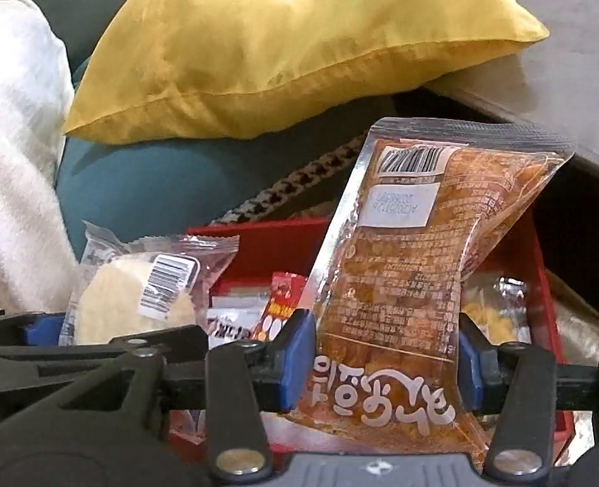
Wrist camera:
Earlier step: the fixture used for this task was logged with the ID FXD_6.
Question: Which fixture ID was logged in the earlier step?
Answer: The fixture ID logged earlier was FXD_6.

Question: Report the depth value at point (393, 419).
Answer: 12.9 centimeters

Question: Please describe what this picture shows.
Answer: A gripper holds a clear packet of orange-brown food above a red box of other packaged items, with a yellow pillow and a teal cushion behind it.

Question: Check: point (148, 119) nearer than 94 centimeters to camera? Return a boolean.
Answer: True

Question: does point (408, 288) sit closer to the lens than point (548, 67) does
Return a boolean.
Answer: True

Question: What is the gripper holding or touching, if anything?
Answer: A clear plastic food packet with orange-brown contents

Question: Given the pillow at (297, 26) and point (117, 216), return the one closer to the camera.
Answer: The pillow at (297, 26)

